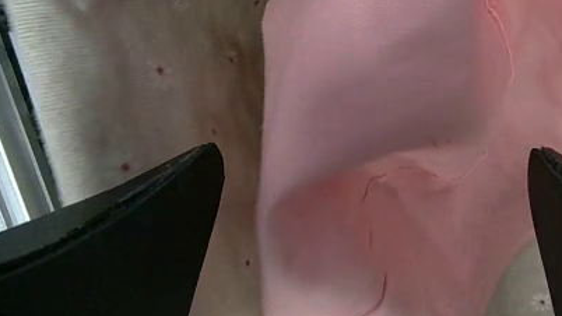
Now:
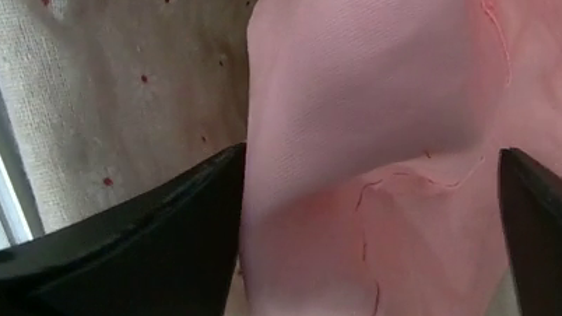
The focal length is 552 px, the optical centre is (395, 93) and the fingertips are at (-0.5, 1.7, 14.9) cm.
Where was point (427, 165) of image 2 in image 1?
[433, 157]
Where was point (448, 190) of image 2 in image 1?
[452, 184]
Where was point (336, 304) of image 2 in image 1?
[344, 288]
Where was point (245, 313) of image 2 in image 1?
[253, 300]
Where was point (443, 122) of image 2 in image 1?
[448, 116]
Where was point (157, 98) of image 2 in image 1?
[171, 90]
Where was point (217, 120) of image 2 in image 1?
[226, 114]
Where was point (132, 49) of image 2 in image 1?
[148, 42]
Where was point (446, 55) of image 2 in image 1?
[454, 45]
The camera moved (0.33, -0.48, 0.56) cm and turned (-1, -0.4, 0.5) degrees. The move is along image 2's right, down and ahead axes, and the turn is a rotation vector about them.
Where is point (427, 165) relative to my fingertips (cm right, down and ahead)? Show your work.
Match in image 1: (433, 157)
Lens distortion: small
With the camera's turn undone = (433, 157) rotated by (1, 0.4, -0.5) degrees = (437, 147)
Shift in y = 147 − 165 = -18 px
Pixels from centre = 147 − 93 = 54 px
Depth = (focal length × move down − pixels from centre × move ahead) ÷ shift = (552 × (-0.48) − 54 × 0.56) ÷ (-18) = (-264.96 − 30.24) ÷ (-18) = -295.2 ÷ (-18) = 16.4 cm
Right of the camera = (x − centre x) × depth ÷ focal length = (427 − 395) × 16.4 ÷ 552 = 1.0 cm
Down from the camera = (y − centre y) × depth ÷ focal length = (165 − 93) × 16.4 ÷ 552 = 2.1 cm
Offset = (right, down, depth) − fingertips = (1.0, 2.1, 16.4) − (-0.5, 1.7, 14.9) = (1.5, 0.4, 1.5) cm
Between the fingers? maybe
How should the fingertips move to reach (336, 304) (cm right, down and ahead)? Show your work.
Match in image 1: (344, 288)
Lens distortion: small
With the camera's turn undone = (344, 288) rotated by (1, 0.4, -0.5) degrees = (350, 278)
Shift in y = 278 − 304 = -26 px
Pixels from centre = 278 − 93 = 185 px
Depth = (focal length × move down − pixels from centre × move ahead) ÷ shift = (552 × (-0.48) − 185 × 0.56) ÷ (-26) = (-264.96 − 103.6) ÷ (-26) = -368.56 ÷ (-26) = 14.2 cm
Right of the camera = (x − centre x) × depth ÷ focal length = (336 − 395) × 14.2 ÷ 552 = -1.5 cm
Down from the camera = (y − centre y) × depth ÷ focal length = (304 − 93) × 14.2 ÷ 552 = 5.4 cm
Offset = (right, down, depth) − fingertips = (-1.5, 5.4, 14.2) − (-0.5, 1.7, 14.9) = (-1.0, 3.7, -0.7) cm
Between the fingers? maybe
